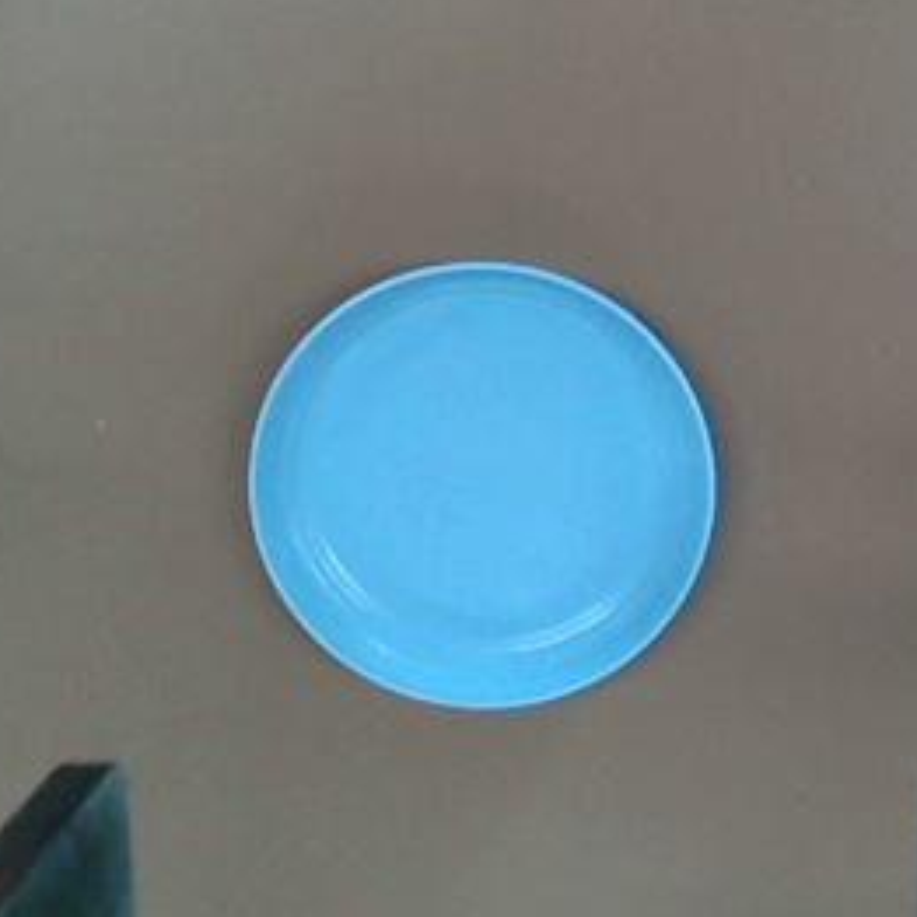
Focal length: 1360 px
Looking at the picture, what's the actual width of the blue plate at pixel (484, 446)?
0.203 m
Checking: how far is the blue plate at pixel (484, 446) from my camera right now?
0.596 m
